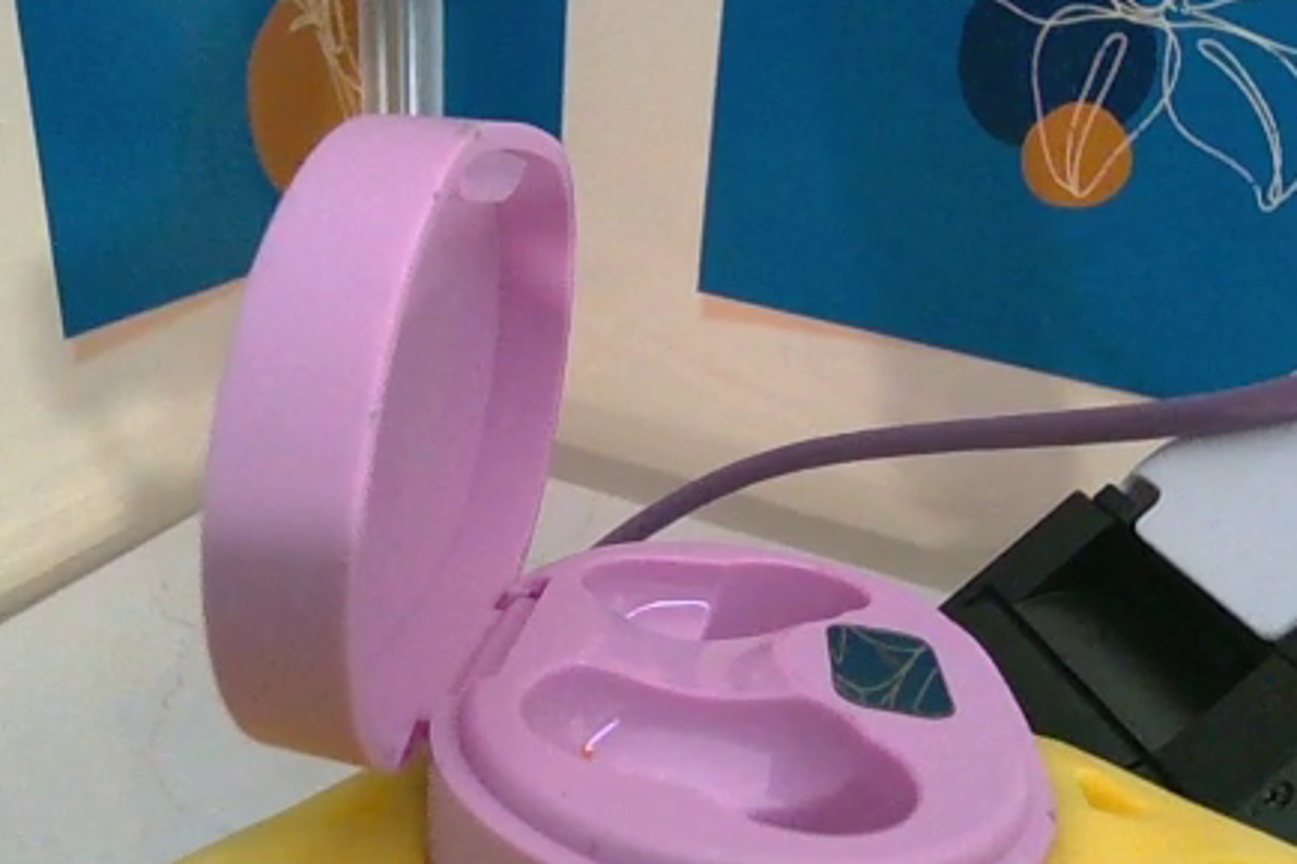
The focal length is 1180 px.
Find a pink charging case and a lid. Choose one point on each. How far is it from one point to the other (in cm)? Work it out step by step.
Pink charging case: at (739, 826), depth ≈ 6.4 cm
Lid: at (321, 578), depth ≈ 6.2 cm
Offset in the image plane ≈ 2.6 cm
Depth offset = 6.4 - 6.2 = 0.2 cm
Total distance = √(offset in the image plane² + depth offset²) = √(2.6² + 0.2²) = 2.6 cm
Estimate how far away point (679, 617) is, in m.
0.099
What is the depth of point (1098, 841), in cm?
7.2
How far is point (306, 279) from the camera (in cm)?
6.3
